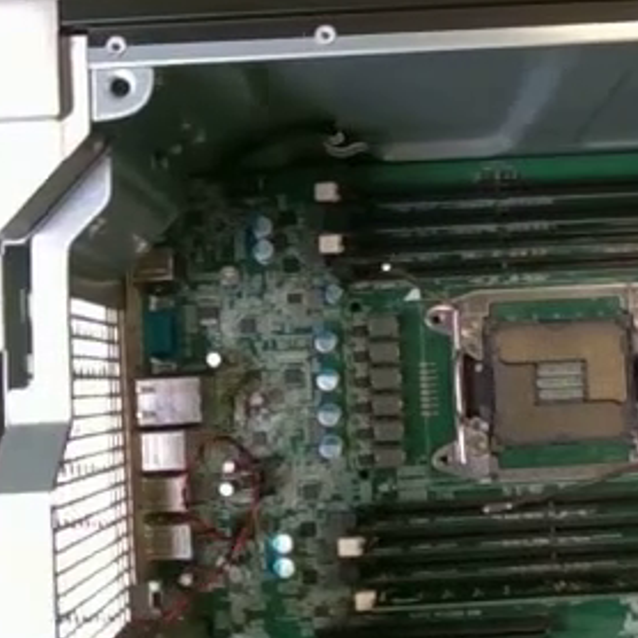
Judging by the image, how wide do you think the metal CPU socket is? About 5.4 cm.
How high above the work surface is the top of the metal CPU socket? Its top is 1.6 cm up.
